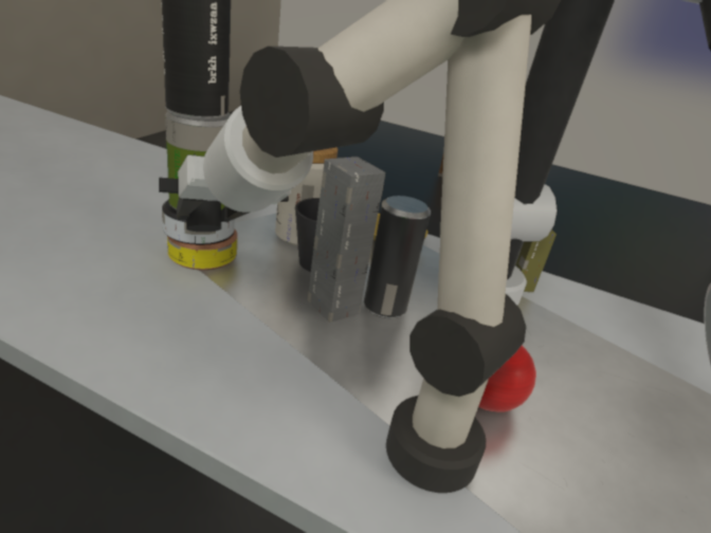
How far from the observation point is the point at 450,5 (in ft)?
0.843

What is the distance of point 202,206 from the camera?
1.706 ft

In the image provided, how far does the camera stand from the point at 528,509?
380 millimetres

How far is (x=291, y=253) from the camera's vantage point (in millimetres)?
676

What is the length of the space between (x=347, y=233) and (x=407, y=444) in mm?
215

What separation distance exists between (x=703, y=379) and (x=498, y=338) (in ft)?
1.281

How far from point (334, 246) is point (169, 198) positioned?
8.41 inches

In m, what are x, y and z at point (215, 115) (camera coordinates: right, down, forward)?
(-0.149, -0.160, 0.527)

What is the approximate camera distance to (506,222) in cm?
30.4

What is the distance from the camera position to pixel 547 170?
0.557 metres

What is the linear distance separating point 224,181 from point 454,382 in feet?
0.711

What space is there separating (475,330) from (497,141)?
0.384 feet

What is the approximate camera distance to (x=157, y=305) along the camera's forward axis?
0.533 metres

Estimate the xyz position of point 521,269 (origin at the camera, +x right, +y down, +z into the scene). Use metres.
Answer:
(0.221, 0.004, 0.663)

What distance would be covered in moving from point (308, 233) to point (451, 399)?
0.313 metres

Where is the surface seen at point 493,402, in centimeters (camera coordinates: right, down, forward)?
(12.1, 12.0, 43.7)

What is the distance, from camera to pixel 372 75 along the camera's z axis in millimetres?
269

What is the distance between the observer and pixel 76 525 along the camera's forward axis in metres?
1.139
